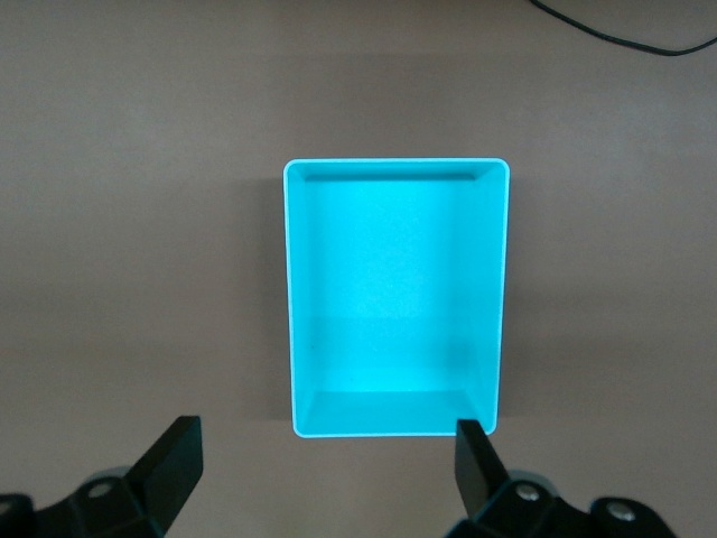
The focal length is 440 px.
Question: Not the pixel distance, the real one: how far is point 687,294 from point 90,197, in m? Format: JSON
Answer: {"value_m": 0.806}

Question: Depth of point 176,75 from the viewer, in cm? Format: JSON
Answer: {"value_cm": 53.5}

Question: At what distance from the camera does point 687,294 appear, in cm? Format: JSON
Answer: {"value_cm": 58.2}

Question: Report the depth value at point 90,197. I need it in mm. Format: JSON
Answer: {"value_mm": 560}

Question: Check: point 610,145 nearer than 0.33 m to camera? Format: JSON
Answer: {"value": false}

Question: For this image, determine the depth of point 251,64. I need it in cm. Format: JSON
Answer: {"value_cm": 53.3}

